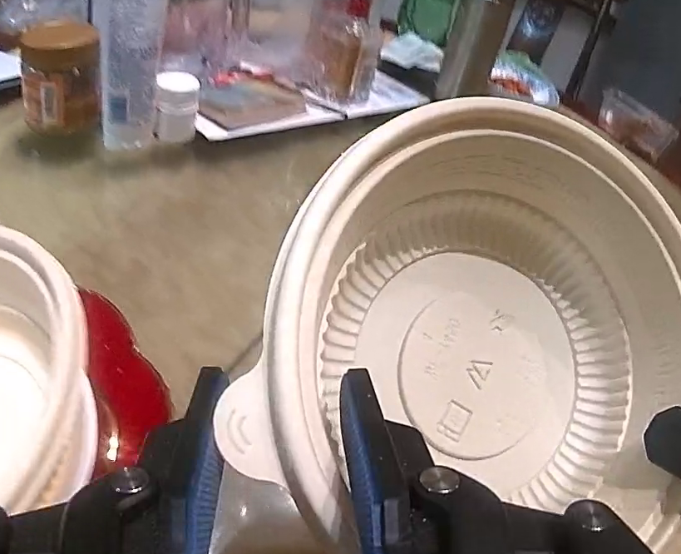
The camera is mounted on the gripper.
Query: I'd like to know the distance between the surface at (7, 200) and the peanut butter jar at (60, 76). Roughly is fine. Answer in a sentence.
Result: The straight-line distance between the surface at (7, 200) and the peanut butter jar at (60, 76) is 10 centimetres.
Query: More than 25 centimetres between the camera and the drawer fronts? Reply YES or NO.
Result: I don't see any drawer fronts in this image.
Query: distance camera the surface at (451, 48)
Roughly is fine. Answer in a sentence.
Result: The distance between the lens and the surface at (451, 48) is 56 centimetres.
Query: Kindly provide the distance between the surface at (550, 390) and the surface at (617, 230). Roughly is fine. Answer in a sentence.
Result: Measured in 3D, the distance from the surface at (550, 390) to the surface at (617, 230) is 6 centimetres.
